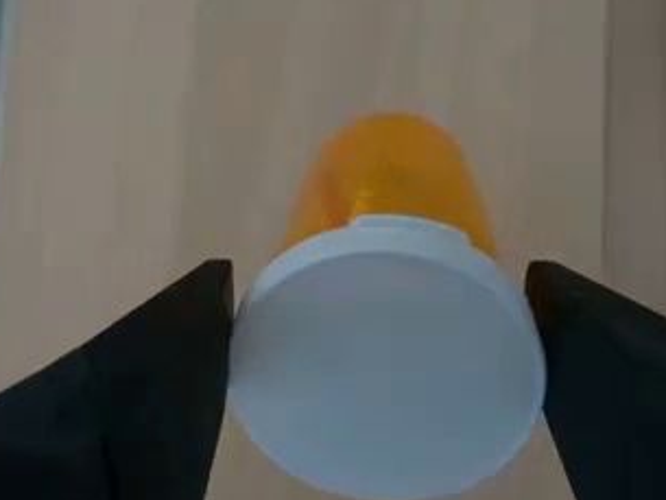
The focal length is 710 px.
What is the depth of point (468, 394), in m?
0.09
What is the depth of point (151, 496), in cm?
6.9
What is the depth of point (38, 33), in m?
0.24
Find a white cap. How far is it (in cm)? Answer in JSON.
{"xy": [387, 359], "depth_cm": 9.4}
